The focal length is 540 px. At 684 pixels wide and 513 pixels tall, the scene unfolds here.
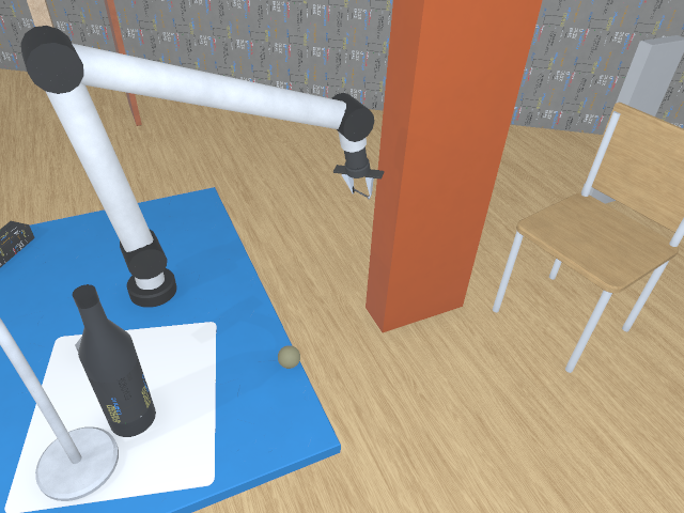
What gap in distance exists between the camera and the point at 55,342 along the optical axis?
1.039 m

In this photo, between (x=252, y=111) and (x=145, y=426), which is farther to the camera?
(x=252, y=111)

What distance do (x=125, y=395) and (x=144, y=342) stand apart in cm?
22.9

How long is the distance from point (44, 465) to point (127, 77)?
0.618m

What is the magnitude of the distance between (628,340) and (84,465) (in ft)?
6.862

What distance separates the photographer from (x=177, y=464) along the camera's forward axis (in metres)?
0.860

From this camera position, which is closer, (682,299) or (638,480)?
(638,480)

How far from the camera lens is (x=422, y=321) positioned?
2246mm

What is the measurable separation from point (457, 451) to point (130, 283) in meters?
1.230

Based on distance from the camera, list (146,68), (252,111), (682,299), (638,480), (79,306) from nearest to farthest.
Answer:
1. (79,306)
2. (146,68)
3. (252,111)
4. (638,480)
5. (682,299)

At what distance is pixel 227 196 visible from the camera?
288.8 centimetres

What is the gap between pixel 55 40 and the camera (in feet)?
2.505

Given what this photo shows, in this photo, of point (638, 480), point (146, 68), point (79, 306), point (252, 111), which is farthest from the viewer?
point (638, 480)

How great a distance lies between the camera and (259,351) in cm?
104.1

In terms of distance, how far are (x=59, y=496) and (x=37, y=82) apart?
609 millimetres

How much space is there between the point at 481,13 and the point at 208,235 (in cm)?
93.9

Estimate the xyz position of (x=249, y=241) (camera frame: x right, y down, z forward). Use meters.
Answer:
(-0.450, -0.075, 2.606)

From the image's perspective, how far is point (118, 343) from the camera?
780mm

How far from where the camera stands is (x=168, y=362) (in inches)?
39.83

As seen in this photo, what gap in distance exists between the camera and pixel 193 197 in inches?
56.14

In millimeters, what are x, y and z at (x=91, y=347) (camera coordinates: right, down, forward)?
(-357, 130, 763)

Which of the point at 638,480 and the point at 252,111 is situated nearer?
the point at 252,111

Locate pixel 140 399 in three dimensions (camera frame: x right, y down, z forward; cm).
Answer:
(-32.3, 22.9, 85.9)
